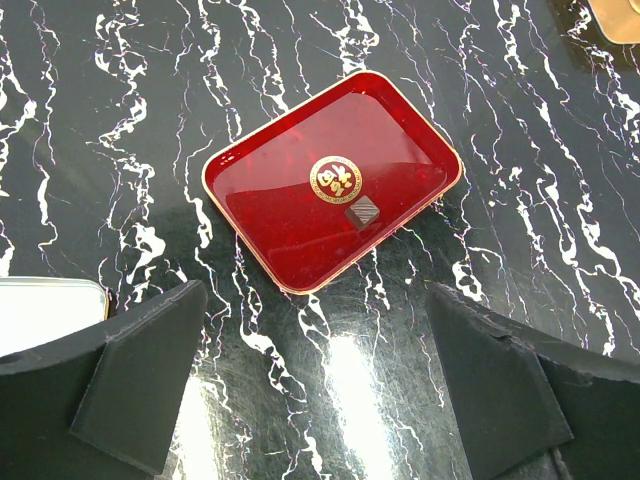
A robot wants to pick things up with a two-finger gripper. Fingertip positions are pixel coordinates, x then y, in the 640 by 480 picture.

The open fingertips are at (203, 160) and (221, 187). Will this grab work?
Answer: No

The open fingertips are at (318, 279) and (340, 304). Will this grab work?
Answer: No

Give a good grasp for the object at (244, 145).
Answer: [[378, 218], [399, 243]]

